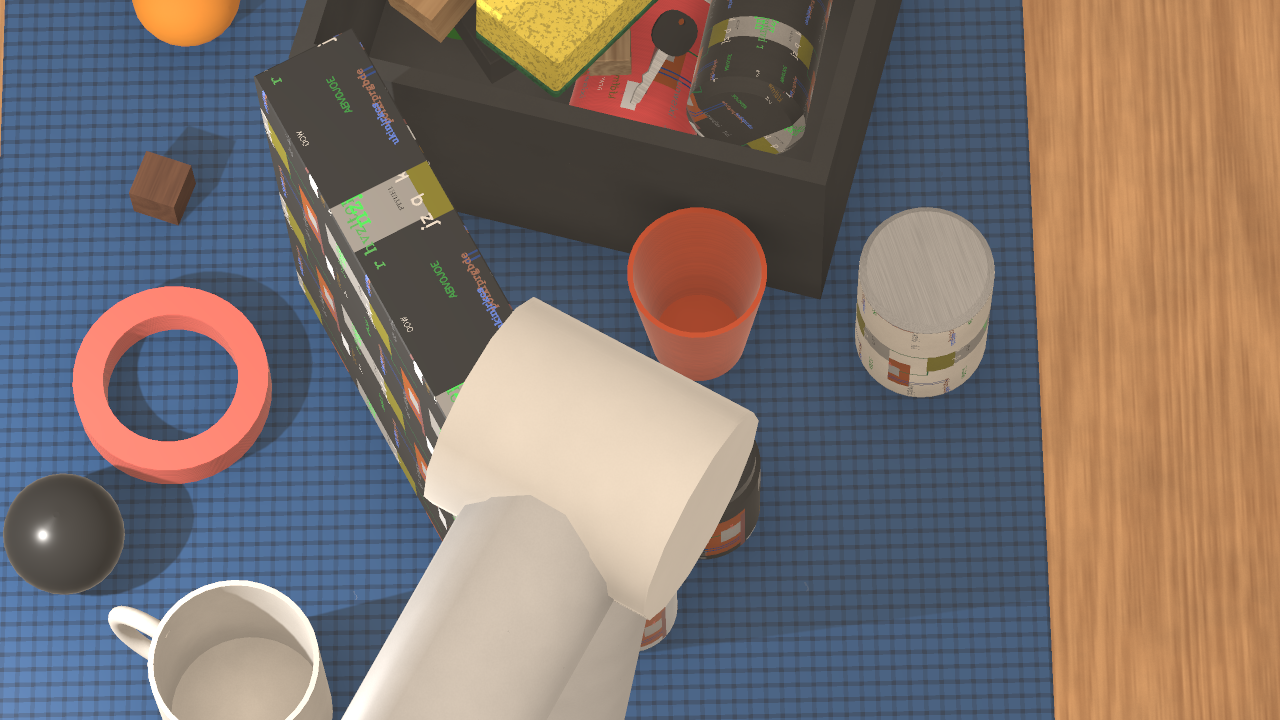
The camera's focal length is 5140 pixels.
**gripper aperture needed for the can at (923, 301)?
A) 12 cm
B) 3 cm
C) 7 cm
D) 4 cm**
C

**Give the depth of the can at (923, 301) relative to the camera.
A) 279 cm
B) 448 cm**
A

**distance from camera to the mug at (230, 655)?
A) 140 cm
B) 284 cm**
B

